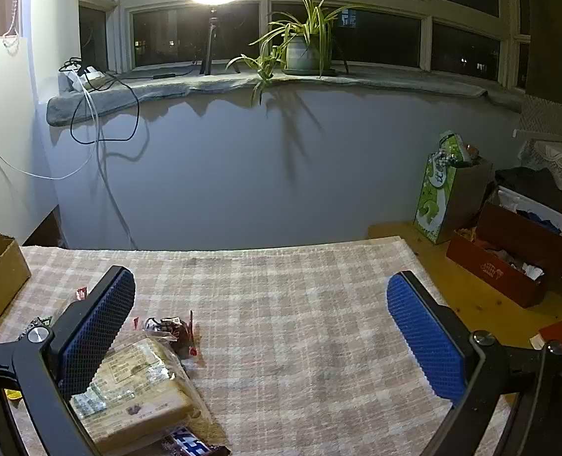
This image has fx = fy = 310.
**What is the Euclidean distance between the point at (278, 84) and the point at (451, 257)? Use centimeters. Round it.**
66

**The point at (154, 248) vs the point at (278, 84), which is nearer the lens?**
point at (278, 84)

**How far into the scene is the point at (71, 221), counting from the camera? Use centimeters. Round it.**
80

